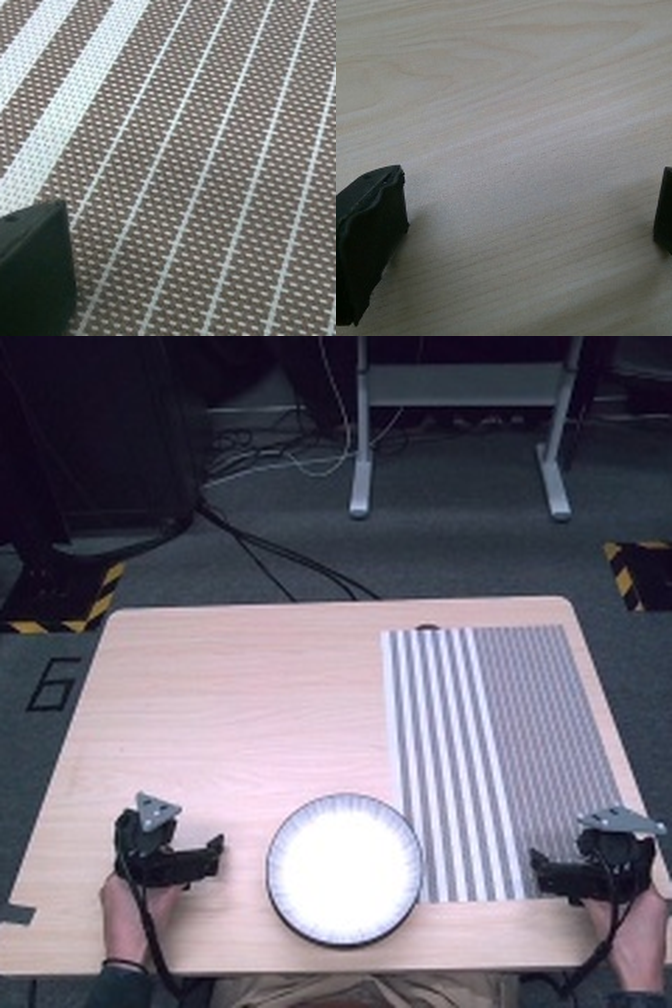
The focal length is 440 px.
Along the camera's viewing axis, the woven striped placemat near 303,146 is 11.1 cm out.
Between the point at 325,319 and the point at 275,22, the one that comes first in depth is the point at 325,319.
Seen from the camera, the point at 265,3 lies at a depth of 14.0 cm.
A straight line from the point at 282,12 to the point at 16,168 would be 9.1 cm long.
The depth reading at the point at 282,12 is 13.6 cm.
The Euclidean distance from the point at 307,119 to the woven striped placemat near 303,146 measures 0.9 cm.
